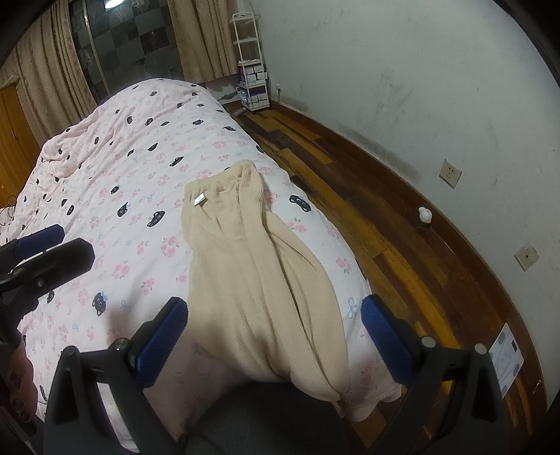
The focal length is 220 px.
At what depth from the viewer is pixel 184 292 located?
0.218 meters

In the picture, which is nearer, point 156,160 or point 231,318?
point 231,318

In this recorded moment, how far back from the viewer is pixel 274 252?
8.30 inches

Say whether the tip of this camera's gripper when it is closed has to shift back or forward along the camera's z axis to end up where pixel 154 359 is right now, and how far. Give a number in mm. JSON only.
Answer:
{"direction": "back", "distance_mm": 64}

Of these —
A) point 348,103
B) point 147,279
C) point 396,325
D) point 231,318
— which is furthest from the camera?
point 348,103

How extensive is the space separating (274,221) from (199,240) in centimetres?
9.0

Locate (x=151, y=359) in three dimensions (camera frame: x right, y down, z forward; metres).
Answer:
(-0.048, 0.048, 0.063)

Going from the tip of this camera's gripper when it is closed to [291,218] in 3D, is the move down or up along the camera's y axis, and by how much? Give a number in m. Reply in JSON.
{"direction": "up", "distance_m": 0.056}

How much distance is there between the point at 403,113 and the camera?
701 millimetres

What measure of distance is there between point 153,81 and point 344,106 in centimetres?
100.7

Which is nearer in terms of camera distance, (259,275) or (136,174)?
(259,275)

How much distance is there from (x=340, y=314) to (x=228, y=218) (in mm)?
163

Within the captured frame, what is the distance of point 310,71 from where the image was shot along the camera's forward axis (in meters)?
1.089

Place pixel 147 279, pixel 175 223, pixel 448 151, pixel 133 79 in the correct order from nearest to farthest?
pixel 147 279 < pixel 175 223 < pixel 448 151 < pixel 133 79

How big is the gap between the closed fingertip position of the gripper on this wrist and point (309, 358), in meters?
0.094

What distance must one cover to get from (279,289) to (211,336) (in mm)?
82

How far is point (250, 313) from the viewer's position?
192mm

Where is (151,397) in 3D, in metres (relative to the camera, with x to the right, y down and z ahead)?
(-0.147, 0.194, 0.170)

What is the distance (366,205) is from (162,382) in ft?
3.325

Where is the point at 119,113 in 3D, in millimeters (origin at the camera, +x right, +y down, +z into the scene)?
(-646, -506, 617)

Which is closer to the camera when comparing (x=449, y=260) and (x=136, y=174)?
(x=136, y=174)

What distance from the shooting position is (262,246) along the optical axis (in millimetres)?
219

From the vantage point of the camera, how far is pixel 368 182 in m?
1.045

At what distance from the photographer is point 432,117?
57.4 cm

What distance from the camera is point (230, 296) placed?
0.202 meters

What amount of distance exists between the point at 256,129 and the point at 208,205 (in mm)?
1581

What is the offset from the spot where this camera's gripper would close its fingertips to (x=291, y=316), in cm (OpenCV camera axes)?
(1.3, 3.7, 5.6)
